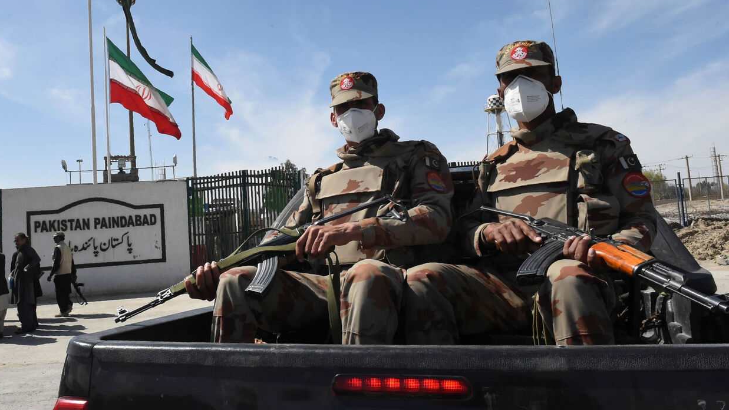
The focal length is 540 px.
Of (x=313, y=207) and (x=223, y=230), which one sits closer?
(x=313, y=207)

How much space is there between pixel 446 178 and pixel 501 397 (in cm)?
156

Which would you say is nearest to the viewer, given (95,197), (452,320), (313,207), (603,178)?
(452,320)

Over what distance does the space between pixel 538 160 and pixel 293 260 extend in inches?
47.2

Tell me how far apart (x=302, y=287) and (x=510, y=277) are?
2.79 feet

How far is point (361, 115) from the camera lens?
2.70 meters

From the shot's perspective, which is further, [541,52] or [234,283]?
[541,52]

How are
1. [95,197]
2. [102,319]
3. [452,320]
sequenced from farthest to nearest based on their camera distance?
1. [95,197]
2. [102,319]
3. [452,320]

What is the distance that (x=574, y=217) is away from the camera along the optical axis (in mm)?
2276

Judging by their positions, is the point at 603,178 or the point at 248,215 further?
the point at 248,215

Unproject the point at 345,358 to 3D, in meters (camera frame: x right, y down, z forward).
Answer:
(-0.04, 0.32, 1.13)

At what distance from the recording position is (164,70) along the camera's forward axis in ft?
51.1

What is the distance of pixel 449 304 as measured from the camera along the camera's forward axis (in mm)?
1822

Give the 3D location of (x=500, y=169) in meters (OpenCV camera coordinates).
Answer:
(0.63, -0.17, 2.50)

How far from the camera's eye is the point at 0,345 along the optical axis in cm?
733

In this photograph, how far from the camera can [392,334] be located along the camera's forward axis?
1.69m

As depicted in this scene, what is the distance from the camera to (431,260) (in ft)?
8.13

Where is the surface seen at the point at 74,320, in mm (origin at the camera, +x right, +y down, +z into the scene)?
(-4945, 1975, 9172)

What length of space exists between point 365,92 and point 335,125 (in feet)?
0.87

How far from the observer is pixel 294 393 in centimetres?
114

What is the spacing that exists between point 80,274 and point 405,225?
12560 millimetres

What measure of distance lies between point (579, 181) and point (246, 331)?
1470mm

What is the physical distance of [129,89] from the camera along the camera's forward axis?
14.9m
